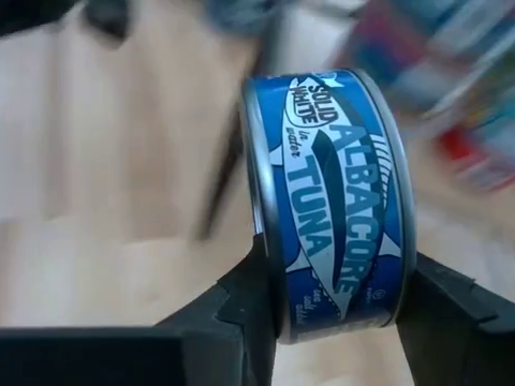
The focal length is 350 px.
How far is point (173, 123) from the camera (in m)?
0.380
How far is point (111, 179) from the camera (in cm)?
31.2
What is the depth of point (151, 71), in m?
0.410
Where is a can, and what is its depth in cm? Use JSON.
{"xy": [326, 161], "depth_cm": 7.7}
